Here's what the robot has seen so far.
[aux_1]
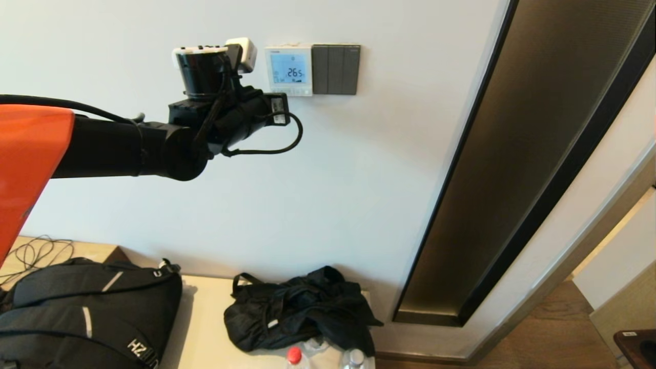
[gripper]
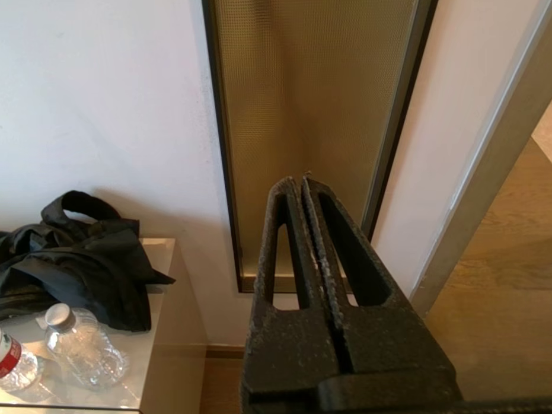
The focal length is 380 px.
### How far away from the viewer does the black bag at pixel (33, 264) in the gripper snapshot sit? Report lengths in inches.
Approx. 21.3 inches

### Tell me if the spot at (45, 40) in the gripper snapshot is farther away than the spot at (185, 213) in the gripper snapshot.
No

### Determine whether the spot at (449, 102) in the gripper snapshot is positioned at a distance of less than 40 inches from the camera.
Yes

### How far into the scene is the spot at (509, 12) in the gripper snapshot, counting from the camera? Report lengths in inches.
Approx. 16.6 inches

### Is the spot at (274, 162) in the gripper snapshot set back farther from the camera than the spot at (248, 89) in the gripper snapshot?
Yes

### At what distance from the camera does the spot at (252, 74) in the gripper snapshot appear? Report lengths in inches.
Approx. 19.7 inches

